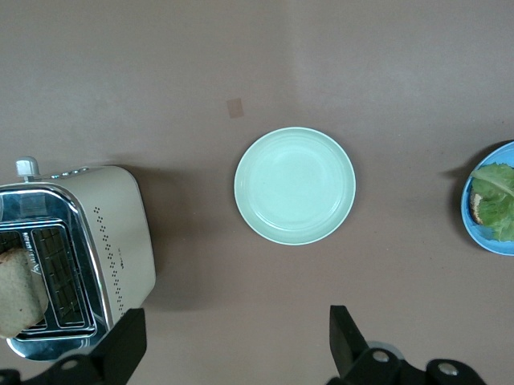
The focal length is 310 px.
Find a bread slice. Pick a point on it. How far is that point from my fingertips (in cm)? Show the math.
Where the fingertips would meet: pixel (240, 313), depth ≈ 16.4 cm
Bread slice: pixel (24, 298), depth ≈ 39.7 cm
Ahead = object depth - fingertip depth = 39.7 - 16.4 = 23.3 cm
Right of the fingertips ≈ -29.2 cm
Down from the fingertips ≈ 7.0 cm
Straight-line distance = sqrt(ahead^2 + right^2 + down^2) = sqrt(23.3^2 + (-29.2)^2 + 7.0^2) = 38.0 cm
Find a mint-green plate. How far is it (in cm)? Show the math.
Pixel: (295, 176)
Edges: (234, 186), (355, 186)
Apparent size = 355 - 234 = 121 px
Actual size ≈ 19.9 cm
Distance from the camera = focal length * actual size / apparent size = 310 * 19.9 / 121 = 51.0 cm
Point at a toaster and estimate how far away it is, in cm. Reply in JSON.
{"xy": [79, 218], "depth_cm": 37.5}
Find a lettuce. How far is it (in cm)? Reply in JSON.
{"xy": [493, 180], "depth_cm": 47.1}
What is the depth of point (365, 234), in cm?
55.1
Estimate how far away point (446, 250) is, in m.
0.55
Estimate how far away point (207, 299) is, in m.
0.60
